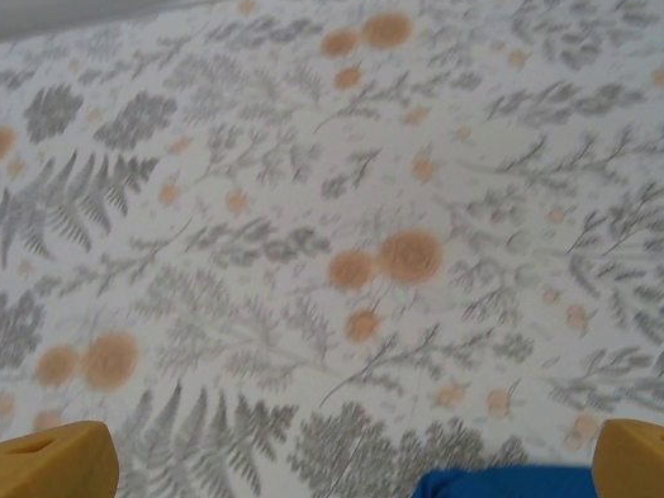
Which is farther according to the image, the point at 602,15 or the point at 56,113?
the point at 56,113

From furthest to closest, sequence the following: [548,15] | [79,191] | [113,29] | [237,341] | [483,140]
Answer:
1. [113,29]
2. [79,191]
3. [548,15]
4. [483,140]
5. [237,341]

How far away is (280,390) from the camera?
1.016 ft

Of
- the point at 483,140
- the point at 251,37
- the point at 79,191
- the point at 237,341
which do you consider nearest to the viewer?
the point at 237,341

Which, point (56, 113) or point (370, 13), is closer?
point (370, 13)

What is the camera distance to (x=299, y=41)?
16.85 inches

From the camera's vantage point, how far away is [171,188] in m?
0.393

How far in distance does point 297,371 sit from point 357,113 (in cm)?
19.9

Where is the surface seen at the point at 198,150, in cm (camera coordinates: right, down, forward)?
(-10.6, -7.8, 40.3)

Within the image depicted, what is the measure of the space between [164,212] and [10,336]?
14.2 cm

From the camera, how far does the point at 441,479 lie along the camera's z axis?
248mm

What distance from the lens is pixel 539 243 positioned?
1.023 ft

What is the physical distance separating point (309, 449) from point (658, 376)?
0.202 m

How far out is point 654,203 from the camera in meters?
0.306

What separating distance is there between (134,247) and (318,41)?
0.738 feet

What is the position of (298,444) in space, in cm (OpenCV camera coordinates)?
(-2.0, 11.6, 29.4)

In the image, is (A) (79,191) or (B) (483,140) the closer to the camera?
(B) (483,140)

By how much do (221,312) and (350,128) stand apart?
165 millimetres

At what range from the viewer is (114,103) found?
445 millimetres

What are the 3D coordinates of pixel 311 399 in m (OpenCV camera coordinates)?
(-0.013, 0.092, 0.303)

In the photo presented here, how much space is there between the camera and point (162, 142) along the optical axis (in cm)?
41.5

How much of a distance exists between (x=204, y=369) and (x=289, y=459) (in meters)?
0.081

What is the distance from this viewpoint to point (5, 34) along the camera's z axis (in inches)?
20.69
